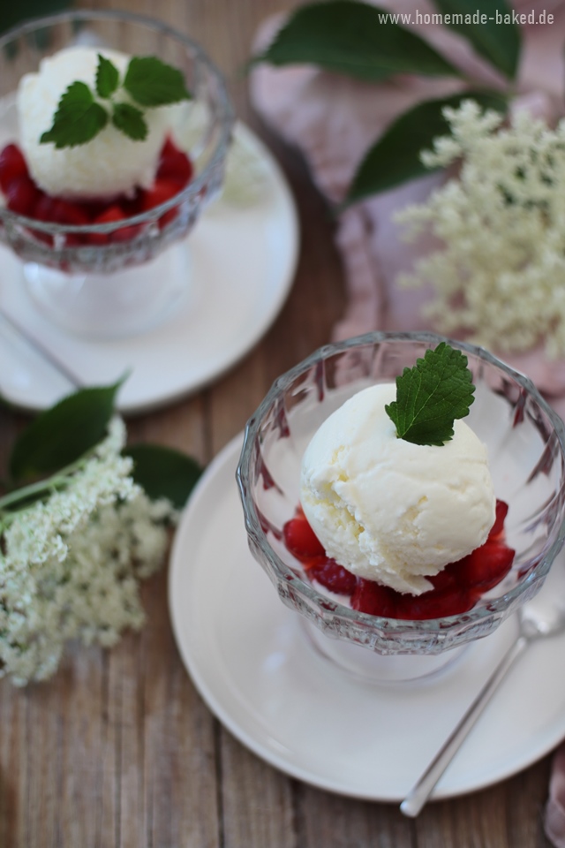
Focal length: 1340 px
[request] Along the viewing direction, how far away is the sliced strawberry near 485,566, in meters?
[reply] 0.369
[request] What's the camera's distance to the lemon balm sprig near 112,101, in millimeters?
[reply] 417
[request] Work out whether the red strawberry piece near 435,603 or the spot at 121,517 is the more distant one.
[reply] spot at 121,517
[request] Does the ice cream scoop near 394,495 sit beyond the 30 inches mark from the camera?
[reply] Nope
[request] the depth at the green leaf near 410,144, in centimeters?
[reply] 46.2
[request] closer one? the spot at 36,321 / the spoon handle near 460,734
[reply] spoon handle near 460,734
